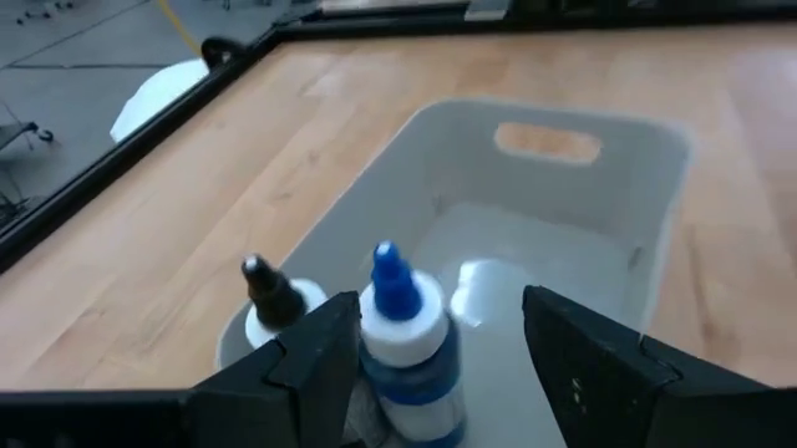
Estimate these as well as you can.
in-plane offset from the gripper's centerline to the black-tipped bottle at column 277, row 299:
left by 46 millimeters; down by 3 millimeters
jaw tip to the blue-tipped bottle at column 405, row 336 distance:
17 millimeters
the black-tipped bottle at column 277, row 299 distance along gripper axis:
5 millimeters
